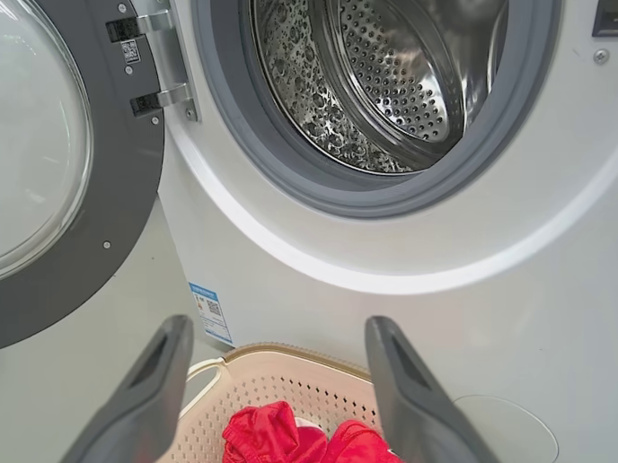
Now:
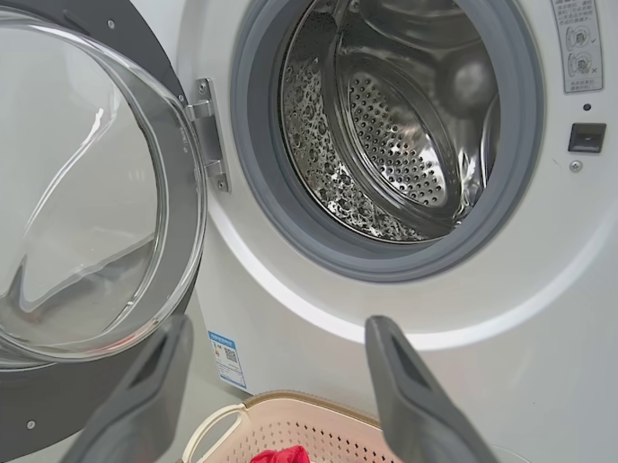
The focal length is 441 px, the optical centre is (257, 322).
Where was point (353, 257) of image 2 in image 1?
[341, 191]
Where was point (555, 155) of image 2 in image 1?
[576, 44]
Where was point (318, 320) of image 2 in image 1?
[302, 265]
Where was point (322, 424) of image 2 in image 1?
[308, 378]
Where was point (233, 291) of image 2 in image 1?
[211, 235]
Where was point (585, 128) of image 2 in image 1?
[614, 6]
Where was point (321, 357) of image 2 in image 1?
[306, 306]
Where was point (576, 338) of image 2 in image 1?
[593, 273]
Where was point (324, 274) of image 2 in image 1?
[307, 211]
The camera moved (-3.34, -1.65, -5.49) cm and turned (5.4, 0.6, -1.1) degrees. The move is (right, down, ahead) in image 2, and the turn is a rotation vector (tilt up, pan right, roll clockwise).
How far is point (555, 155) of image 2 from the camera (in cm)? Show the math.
In image 1: (576, 44)
Lens distortion: too large to triangulate
Depth by eye ≈ 35.5 cm
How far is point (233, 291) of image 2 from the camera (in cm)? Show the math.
In image 1: (211, 235)
Lens distortion: small
With the camera's turn undone = (211, 235) rotated by (-5.4, -0.6, 1.1) degrees = (208, 277)
Parallax in x = 208 − 233 = -25 px
Pixels from centre = 208 − 257 = -49 px
Depth = (focal length × move right − pixels from centre × move ahead) / parallax = (441 × (-3.34) − (-49) × (-5.49)) / (-25) = (-1472.94 − 269.01) / (-25) = -1741.95 / (-25) = 69.7 cm
